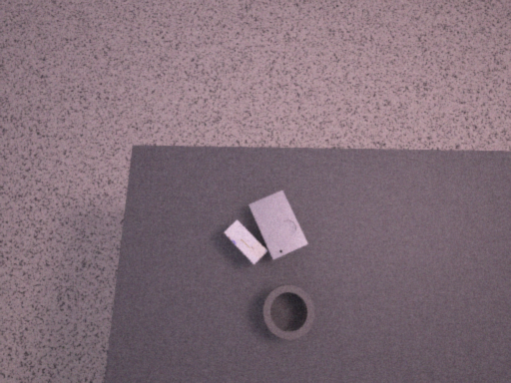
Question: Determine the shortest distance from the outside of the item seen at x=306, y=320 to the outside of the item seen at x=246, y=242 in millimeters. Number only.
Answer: 66

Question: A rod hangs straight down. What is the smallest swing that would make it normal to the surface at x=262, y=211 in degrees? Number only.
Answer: 0

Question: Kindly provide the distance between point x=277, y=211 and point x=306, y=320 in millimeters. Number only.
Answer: 233

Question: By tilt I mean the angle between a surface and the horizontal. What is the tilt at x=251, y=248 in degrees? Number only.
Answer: 0

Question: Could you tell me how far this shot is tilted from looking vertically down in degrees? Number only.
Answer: 14

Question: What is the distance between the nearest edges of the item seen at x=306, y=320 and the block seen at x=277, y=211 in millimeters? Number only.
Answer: 56

